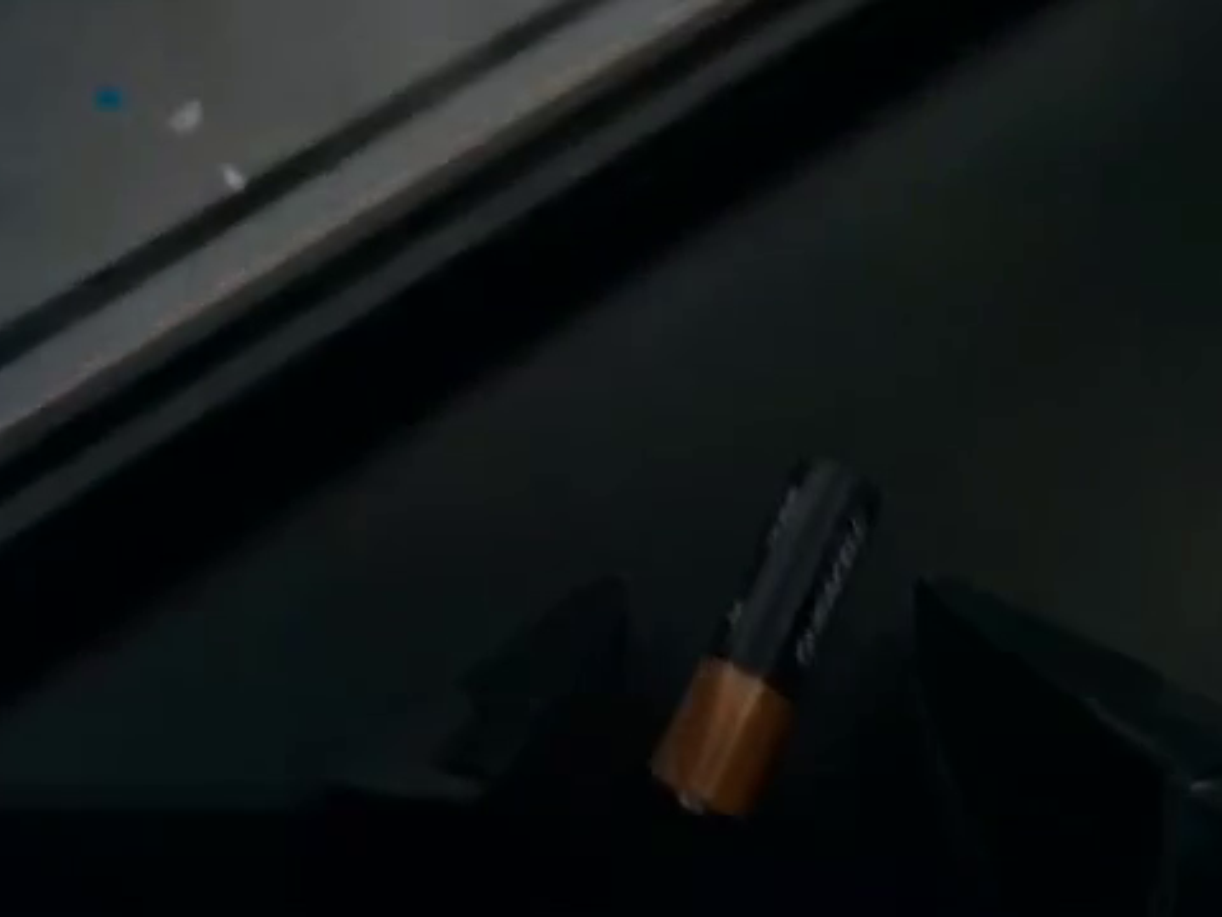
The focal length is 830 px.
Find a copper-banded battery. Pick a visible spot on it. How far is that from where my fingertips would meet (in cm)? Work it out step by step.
Where the fingertips would meet: at (774, 610), depth ≈ 11.0 cm
Copper-banded battery: at (734, 714), depth ≈ 10.7 cm
Forward = object depth - fingertip depth = 10.7 - 11.0 = -0.3 cm
Right of the fingertips ≈ -0.5 cm
Down from the fingertips ≈ 1.3 cm
Total distance = sqrt(forward^2 + right^2 + down^2) = sqrt((-0.3)^2 + (-0.5)^2 + 1.3^2) = 1.4 cm
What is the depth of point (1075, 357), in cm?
13.8
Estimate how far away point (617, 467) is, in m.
0.14
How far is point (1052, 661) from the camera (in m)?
0.08
